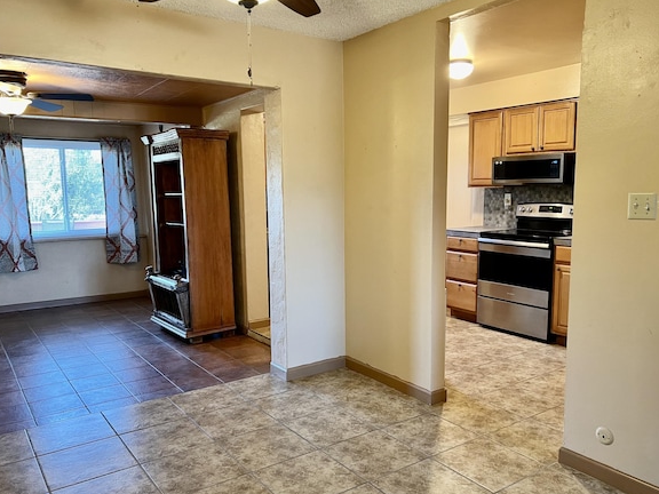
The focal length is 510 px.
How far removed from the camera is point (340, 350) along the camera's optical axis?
398cm

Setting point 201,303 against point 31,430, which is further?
point 201,303

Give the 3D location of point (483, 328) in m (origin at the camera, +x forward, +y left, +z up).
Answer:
(5.06, -1.52, -0.81)

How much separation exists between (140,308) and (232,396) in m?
3.33

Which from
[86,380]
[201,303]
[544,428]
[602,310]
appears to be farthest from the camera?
[201,303]

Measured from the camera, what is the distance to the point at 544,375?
375 cm

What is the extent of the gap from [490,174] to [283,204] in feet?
8.54

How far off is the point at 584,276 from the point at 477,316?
9.42 ft

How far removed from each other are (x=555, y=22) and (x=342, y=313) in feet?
8.05

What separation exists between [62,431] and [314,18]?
2.90m

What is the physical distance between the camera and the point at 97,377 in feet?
12.8

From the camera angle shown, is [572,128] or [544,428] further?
[572,128]

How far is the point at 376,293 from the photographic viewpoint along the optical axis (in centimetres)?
364

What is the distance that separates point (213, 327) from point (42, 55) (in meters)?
2.83

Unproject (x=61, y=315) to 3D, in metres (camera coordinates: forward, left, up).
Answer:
(6.05, 3.14, -0.80)

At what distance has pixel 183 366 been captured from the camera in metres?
4.12

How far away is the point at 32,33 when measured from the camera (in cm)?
264

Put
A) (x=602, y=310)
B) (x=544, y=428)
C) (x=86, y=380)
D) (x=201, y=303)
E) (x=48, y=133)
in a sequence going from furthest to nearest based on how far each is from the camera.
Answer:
1. (x=48, y=133)
2. (x=201, y=303)
3. (x=86, y=380)
4. (x=544, y=428)
5. (x=602, y=310)

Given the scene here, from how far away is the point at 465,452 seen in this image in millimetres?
2650

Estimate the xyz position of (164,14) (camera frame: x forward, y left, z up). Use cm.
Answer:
(302, 96, 135)

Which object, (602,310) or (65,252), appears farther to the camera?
(65,252)

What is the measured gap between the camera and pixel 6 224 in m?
5.98

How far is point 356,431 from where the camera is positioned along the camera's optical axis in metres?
2.90
